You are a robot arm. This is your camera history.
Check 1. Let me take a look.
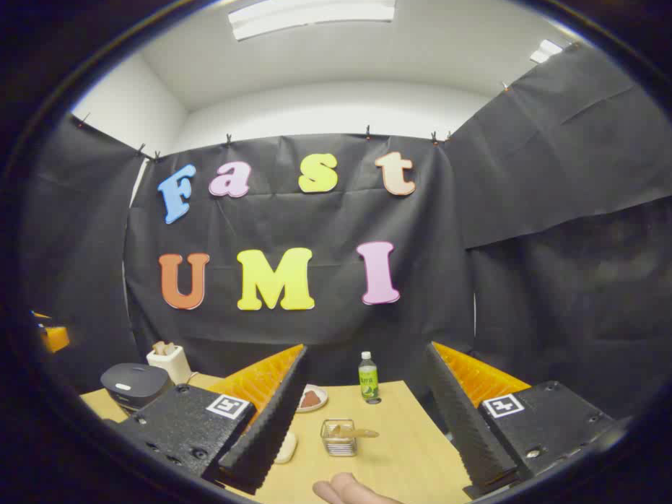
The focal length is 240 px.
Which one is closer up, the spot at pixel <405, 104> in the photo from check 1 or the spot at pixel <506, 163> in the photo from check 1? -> spot at pixel <506, 163> in the photo from check 1
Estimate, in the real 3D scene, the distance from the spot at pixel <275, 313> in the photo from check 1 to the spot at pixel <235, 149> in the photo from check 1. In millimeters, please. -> 1056
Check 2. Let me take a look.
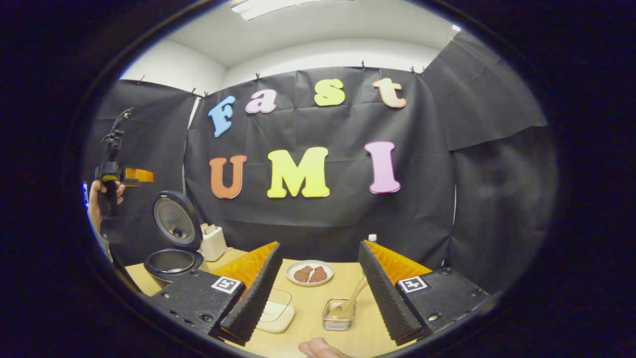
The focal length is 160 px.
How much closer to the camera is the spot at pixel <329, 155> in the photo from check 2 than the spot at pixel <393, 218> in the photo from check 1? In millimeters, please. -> 180
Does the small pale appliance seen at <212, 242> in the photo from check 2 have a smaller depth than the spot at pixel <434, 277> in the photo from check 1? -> Yep.
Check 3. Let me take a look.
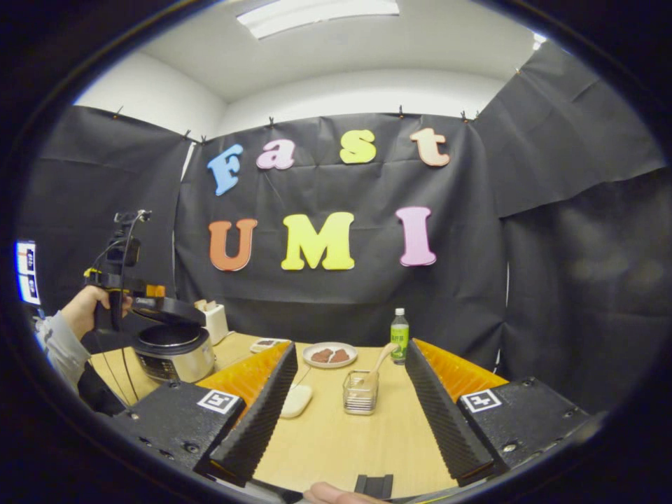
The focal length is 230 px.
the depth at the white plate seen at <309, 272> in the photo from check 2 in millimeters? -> 590
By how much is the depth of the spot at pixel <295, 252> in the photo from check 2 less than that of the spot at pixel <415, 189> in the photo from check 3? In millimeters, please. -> 163
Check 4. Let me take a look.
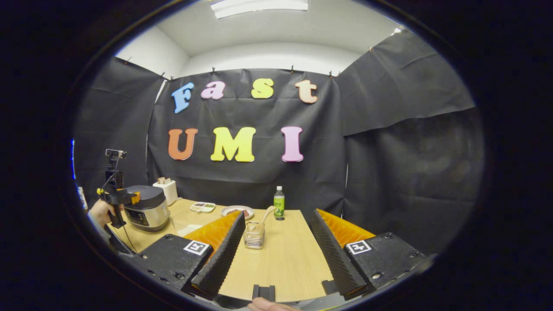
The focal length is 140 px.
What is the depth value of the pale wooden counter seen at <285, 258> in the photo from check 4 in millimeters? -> 375
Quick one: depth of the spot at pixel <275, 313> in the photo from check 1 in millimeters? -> 980
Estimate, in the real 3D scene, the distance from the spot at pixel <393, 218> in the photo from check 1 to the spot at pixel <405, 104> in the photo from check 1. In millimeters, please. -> 1204
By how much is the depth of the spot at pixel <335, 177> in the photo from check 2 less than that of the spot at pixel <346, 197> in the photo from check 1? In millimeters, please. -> 260
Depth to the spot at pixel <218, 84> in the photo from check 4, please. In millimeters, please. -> 1049
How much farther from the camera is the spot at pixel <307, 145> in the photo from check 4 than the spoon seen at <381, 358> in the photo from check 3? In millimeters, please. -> 556
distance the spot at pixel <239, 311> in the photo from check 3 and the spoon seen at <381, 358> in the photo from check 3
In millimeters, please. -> 862
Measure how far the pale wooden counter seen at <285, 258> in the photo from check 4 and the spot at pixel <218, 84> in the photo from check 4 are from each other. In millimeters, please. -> 1507
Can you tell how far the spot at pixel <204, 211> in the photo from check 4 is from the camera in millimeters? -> 728
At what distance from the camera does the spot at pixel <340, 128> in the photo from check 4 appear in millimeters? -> 1030
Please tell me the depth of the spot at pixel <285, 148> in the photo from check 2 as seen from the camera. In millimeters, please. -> 898
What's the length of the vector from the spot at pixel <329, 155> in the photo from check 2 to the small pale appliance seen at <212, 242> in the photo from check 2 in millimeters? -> 826
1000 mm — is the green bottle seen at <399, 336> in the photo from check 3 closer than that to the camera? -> Yep.
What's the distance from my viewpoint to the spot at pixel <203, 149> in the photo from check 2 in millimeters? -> 917
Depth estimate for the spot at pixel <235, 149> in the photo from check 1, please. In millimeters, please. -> 1148
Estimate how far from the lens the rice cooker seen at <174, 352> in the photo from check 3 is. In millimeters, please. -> 406
